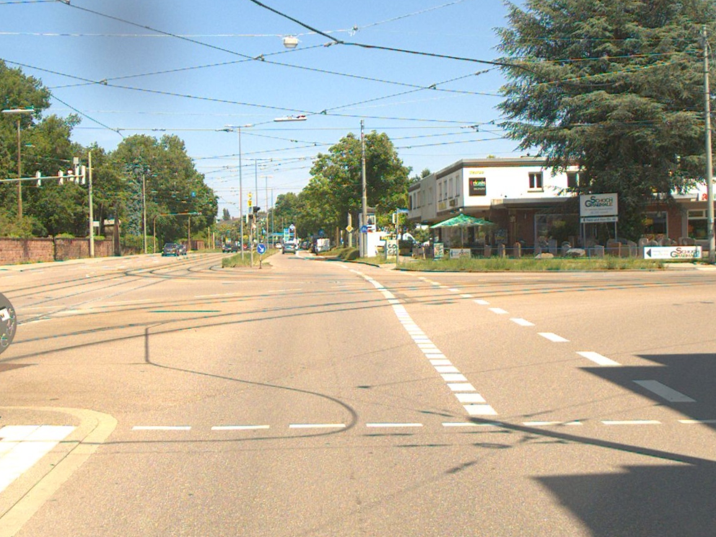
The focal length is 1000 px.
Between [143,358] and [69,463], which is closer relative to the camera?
[69,463]

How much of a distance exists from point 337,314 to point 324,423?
12.4 metres

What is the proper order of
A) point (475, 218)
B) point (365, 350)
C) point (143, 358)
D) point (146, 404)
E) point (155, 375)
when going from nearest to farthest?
point (146, 404)
point (155, 375)
point (143, 358)
point (365, 350)
point (475, 218)

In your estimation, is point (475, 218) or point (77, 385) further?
point (475, 218)

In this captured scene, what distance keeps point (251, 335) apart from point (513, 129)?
153 feet

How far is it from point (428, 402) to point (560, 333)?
7102mm

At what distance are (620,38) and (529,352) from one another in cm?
4917

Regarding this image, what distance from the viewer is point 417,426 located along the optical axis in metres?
8.41

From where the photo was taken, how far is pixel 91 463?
23.1 ft

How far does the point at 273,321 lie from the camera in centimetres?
1918

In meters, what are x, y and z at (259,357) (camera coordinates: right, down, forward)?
(-1.31, 1.13, 13.32)

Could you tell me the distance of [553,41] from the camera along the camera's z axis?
199 feet

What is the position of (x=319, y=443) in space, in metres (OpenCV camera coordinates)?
(-0.29, 1.27, 7.65)

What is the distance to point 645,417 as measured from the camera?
8.71 metres

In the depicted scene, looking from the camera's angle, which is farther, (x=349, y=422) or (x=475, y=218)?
(x=475, y=218)

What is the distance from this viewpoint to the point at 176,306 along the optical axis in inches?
942

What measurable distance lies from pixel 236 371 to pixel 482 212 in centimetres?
6575

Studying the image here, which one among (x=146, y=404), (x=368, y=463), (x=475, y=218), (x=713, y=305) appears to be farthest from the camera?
(x=475, y=218)

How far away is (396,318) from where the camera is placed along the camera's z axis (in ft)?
64.5

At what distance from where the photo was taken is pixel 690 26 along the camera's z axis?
189ft

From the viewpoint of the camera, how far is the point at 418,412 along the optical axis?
29.8 feet

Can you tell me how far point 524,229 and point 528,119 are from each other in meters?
9.86

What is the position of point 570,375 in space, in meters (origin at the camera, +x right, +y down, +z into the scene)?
(2.36, 1.13, 11.32)
